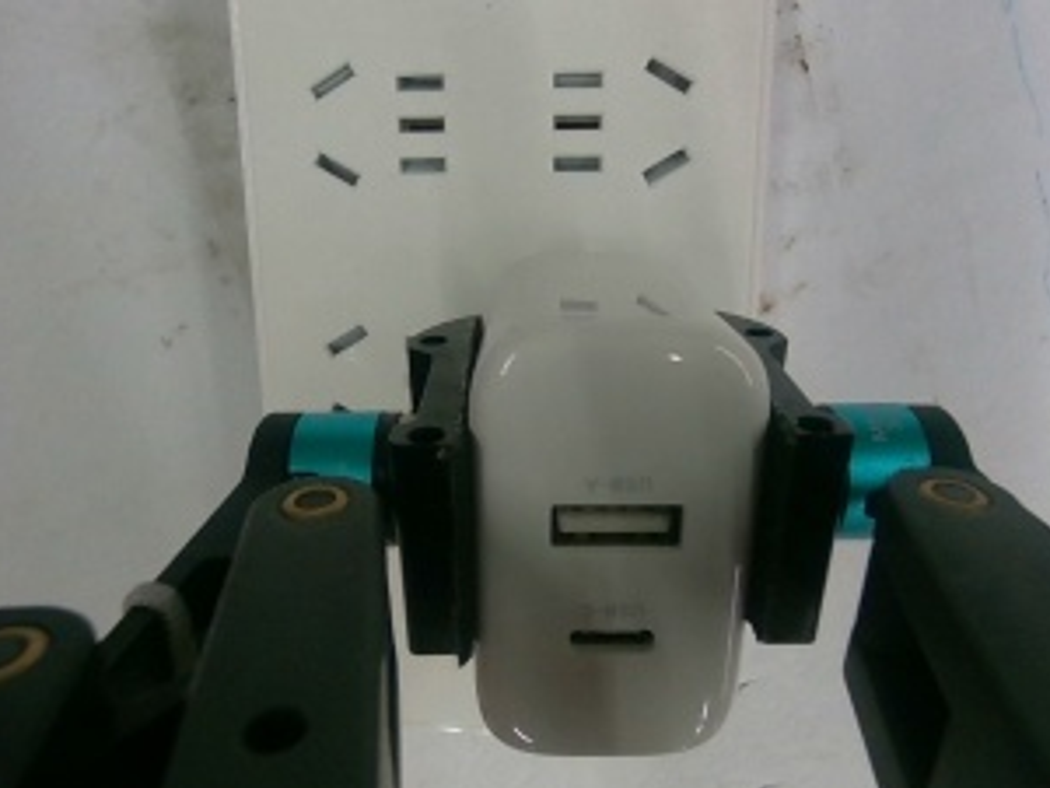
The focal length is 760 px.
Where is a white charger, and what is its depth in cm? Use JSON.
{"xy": [617, 379], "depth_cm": 8.2}
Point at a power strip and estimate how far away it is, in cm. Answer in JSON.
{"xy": [481, 134], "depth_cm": 12.3}
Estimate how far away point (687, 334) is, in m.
0.082
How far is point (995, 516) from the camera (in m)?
0.073
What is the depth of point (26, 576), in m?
0.180
